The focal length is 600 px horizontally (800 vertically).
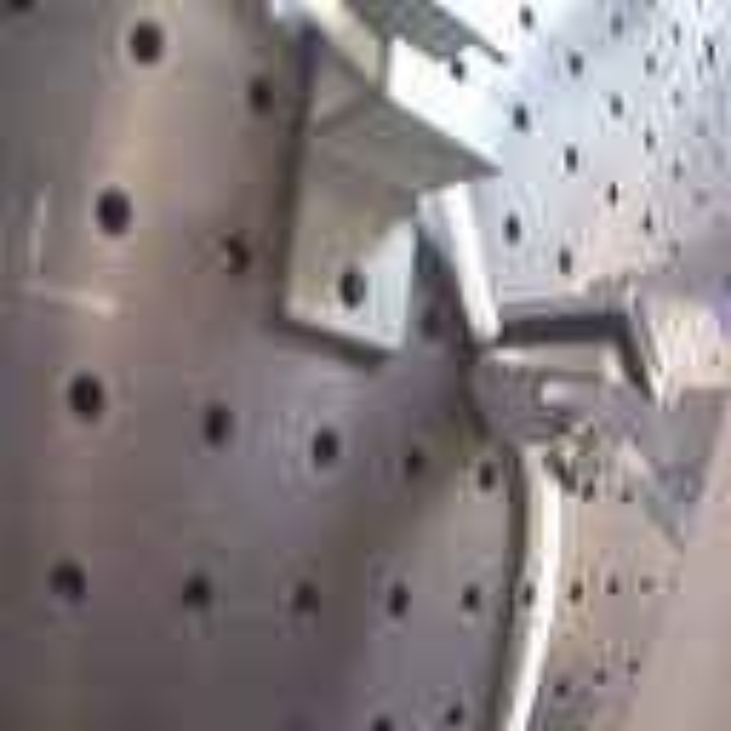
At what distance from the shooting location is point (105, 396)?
96 mm

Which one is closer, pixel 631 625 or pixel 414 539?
pixel 414 539

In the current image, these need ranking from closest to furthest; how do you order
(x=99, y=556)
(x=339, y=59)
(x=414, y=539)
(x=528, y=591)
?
(x=99, y=556) → (x=339, y=59) → (x=414, y=539) → (x=528, y=591)

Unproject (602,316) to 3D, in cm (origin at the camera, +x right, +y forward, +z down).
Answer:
(4.6, 11.4, -0.8)

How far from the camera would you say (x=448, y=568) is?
144mm

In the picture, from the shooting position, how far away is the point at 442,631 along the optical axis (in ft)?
0.472

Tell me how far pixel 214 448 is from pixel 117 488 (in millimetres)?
19

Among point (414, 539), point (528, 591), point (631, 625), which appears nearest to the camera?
point (414, 539)

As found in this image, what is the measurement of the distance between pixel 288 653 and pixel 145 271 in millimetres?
64

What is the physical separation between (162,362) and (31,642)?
0.044 meters

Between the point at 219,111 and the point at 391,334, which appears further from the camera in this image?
the point at 391,334

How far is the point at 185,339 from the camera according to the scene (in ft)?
0.342

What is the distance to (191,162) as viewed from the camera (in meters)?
0.104

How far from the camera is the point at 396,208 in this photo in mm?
127

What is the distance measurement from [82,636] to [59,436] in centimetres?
2.7

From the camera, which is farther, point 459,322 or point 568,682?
point 568,682

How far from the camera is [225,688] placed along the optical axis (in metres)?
0.110

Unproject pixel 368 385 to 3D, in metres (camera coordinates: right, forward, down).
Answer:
(-0.001, 0.128, 0.002)

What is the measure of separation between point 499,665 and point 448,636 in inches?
0.94

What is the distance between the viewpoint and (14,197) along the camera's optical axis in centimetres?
8.5

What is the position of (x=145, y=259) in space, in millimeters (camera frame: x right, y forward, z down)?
(-39, 99, -14)

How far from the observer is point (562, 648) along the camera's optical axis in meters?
0.176
